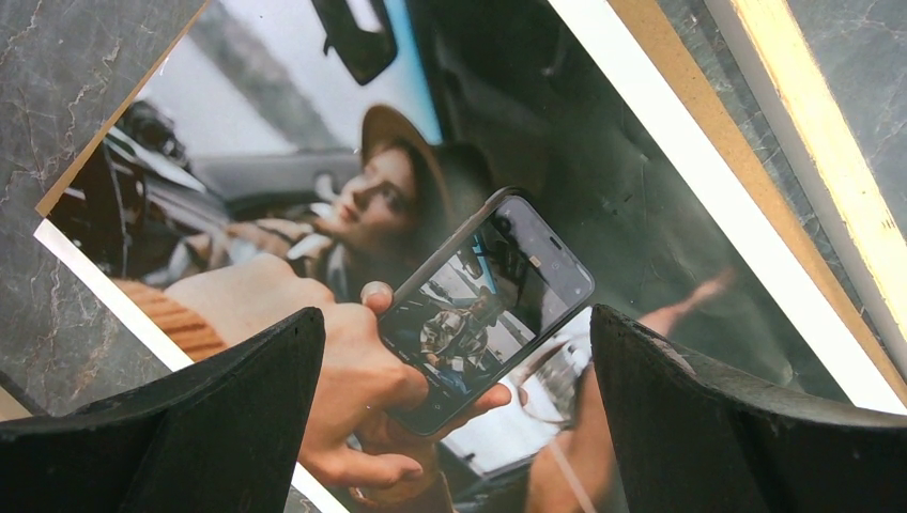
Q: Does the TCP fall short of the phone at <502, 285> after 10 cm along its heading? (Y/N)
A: N.
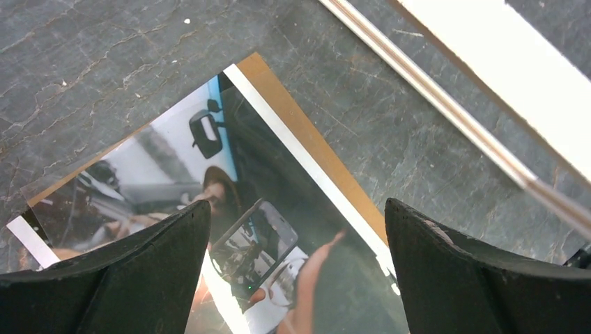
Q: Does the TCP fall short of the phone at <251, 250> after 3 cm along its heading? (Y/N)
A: Y.
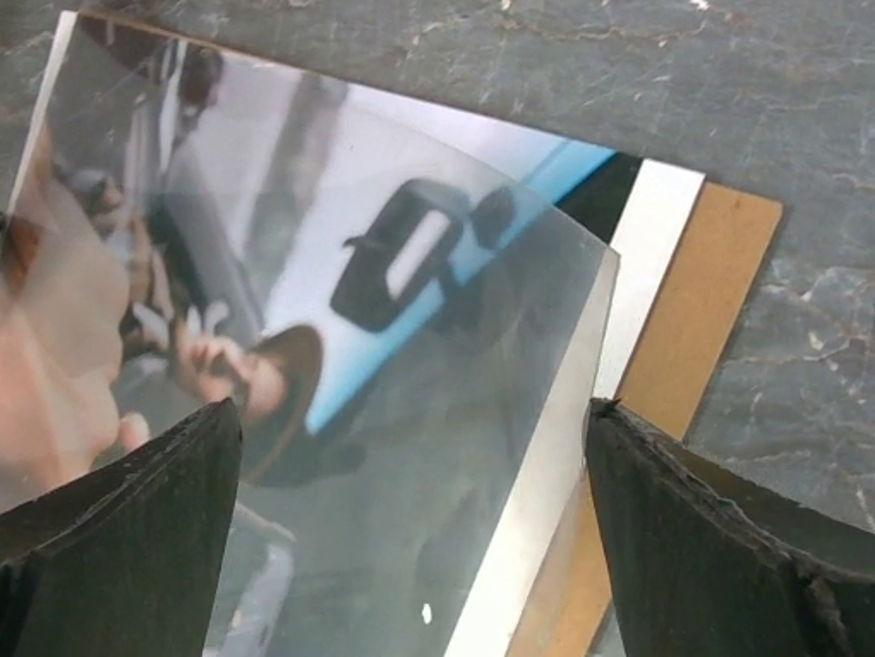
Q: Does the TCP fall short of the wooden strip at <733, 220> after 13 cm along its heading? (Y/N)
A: N.
